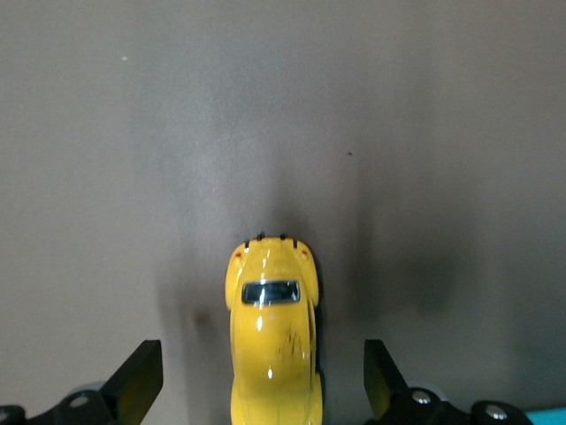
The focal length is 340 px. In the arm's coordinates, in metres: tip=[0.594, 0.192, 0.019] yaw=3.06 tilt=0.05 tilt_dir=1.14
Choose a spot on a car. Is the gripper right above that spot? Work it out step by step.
Car: at (272, 332)
Going straight down, the gripper lands at: (264, 346)
Error right in the image: about 0.005 m
Error up in the image: about 0.014 m
Image right, in the arm's axes = (cos(yaw), sin(yaw)) = (cos(3.06), sin(3.06)) = (-0.997, 0.082)
Image up, in the arm's axes = (-sin(yaw), cos(yaw)) = (-0.082, -0.997)
Move = error right * image right + error up * image up = 0.005 * (-0.997, 0.082) + 0.014 * (-0.082, -0.997) = (-0.006, -0.014) m
New position = tip + move = (0.594, 0.192) + (-0.006, -0.014) = (0.588, 0.178) m
Length of the move = sqrt((-0.006)^2 + (-0.014)^2) = 0.015 m
Lined up (within 0.02 m)? 0.015 < 0.02, so yes
